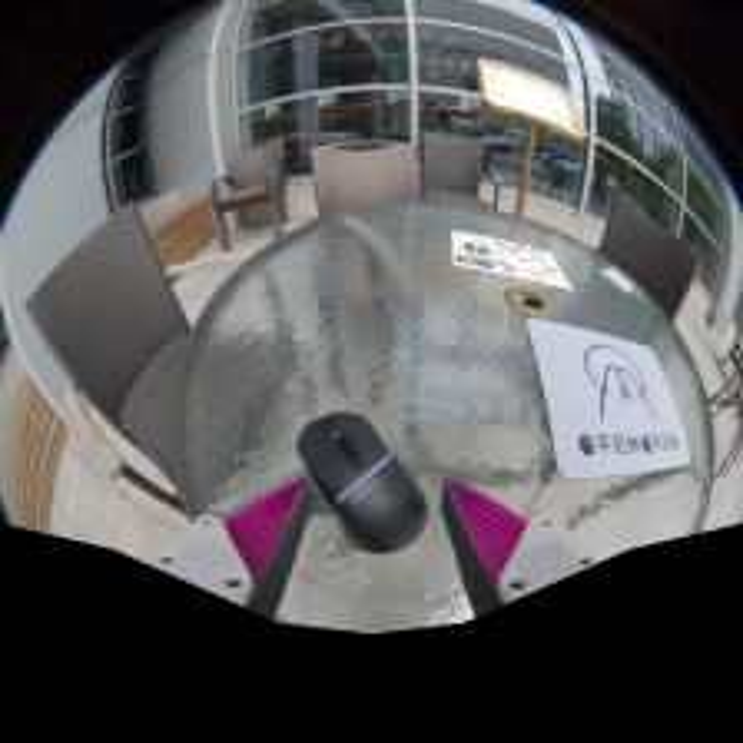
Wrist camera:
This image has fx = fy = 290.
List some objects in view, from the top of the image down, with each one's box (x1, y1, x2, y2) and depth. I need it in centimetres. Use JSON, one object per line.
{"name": "gray wicker chair", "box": [421, 133, 491, 209], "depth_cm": 189.3}
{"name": "gray wicker chair", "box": [209, 136, 285, 252], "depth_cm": 216.7}
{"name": "gray wicker chair", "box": [312, 139, 421, 216], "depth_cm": 107.7}
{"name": "wooden bench", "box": [149, 199, 216, 269], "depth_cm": 216.2}

